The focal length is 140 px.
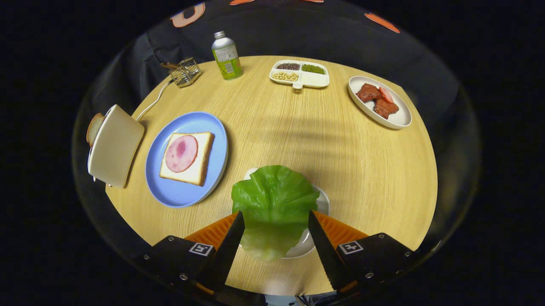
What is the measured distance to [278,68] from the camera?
1.071 feet

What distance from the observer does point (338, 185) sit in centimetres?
20.5

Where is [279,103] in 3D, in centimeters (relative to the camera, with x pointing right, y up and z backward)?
(0.7, 13.5, -27.8)

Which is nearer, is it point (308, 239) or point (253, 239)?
point (253, 239)

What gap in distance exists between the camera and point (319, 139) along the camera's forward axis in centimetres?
23.8

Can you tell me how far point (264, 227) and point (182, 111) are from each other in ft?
1.257

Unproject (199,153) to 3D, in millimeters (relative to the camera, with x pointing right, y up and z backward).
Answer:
(-135, 11, -219)

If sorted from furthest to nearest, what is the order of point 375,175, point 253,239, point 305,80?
point 305,80 → point 375,175 → point 253,239

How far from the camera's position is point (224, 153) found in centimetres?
20.4

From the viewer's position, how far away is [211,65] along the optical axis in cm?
41.1

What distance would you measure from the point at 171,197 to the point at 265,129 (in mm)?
236

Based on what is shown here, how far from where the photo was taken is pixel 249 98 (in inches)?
11.55

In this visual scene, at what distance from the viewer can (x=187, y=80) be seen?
1.086 ft

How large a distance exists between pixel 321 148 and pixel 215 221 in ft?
0.761

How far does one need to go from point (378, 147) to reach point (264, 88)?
11.80 inches

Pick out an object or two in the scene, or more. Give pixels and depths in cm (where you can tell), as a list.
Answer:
- blue plate [170, 191]: 20.3 cm
- round wooden table [362, 179]: 20.3 cm
- toaster [114, 147]
- lettuce leaf [275, 204]: 15.2 cm
- bottle [226, 55]

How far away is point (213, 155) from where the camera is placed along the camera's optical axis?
0.229 m

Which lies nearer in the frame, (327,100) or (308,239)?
(308,239)
